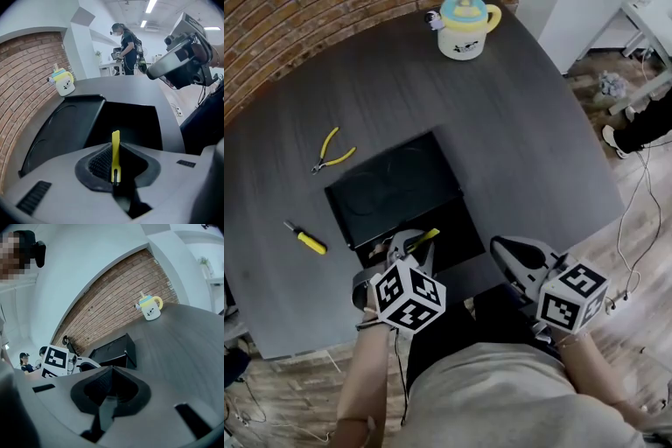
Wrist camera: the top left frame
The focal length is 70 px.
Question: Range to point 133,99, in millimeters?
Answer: Maybe 241 millimeters.

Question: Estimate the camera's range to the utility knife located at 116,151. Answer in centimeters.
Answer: Estimated at 10 centimeters.

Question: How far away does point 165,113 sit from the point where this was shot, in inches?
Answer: Roughly 7 inches from the viewpoint.

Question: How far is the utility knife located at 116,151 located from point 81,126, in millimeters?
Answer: 74 millimeters or so.

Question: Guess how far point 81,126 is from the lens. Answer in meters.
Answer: It's roughly 0.11 meters from the lens.

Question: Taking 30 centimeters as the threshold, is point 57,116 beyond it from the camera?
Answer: No

